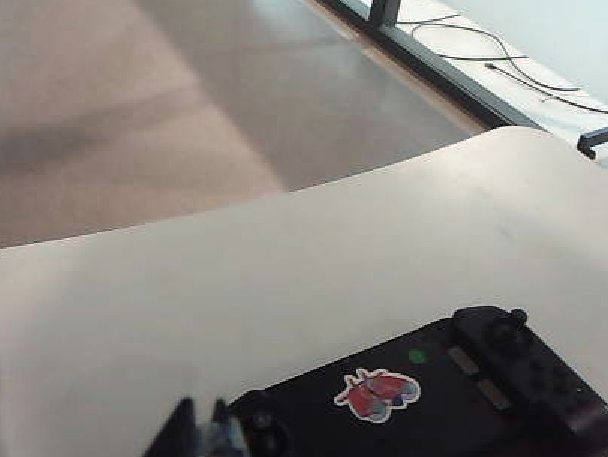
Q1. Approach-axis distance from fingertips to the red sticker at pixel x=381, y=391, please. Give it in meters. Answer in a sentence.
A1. The approach-axis offset between the TCP and the red sticker at pixel x=381, y=391 is 0.207 m.

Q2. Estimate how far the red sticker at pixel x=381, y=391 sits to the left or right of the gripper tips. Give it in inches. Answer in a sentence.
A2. To be in line with the red sticker at pixel x=381, y=391, the fingertips should slide 2.8 in right.

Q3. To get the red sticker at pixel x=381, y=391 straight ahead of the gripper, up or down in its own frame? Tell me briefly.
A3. Go down.

